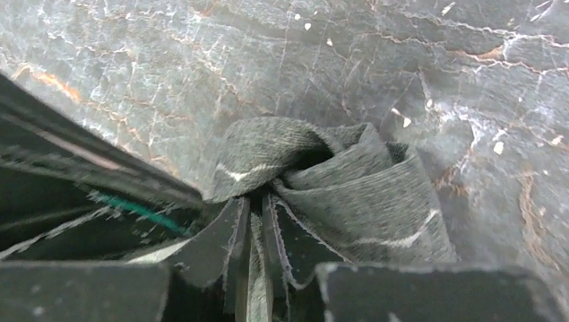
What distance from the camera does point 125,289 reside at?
0.032 m

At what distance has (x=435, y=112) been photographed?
0.144 metres

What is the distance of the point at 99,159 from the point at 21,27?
10.14 inches

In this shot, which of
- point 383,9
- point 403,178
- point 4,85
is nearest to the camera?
point 4,85

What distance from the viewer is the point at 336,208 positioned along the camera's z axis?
0.130 m

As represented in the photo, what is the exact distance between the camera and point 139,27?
22.0cm

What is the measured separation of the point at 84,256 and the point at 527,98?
0.149 metres

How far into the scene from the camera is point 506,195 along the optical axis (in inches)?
5.21

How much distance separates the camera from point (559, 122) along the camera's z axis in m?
0.127

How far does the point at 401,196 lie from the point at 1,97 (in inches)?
4.69

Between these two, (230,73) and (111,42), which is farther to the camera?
(111,42)

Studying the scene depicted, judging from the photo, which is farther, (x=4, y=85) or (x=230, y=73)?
(x=230, y=73)

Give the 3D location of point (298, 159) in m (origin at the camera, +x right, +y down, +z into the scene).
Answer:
(0.005, -0.001, 0.138)

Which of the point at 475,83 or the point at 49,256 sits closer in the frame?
the point at 49,256

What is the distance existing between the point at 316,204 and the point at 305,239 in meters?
0.037

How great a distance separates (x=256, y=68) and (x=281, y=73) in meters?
0.014

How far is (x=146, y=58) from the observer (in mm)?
215

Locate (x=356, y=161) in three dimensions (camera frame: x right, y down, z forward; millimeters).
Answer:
(24, 0, 131)

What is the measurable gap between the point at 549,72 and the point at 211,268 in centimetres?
12.4

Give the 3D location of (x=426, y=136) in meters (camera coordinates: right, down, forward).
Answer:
(0.052, -0.009, 0.145)

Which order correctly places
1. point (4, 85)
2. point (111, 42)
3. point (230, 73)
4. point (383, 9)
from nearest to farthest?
point (4, 85), point (383, 9), point (230, 73), point (111, 42)

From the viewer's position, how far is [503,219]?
13.2 centimetres

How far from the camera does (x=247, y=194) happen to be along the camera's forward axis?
13.8cm
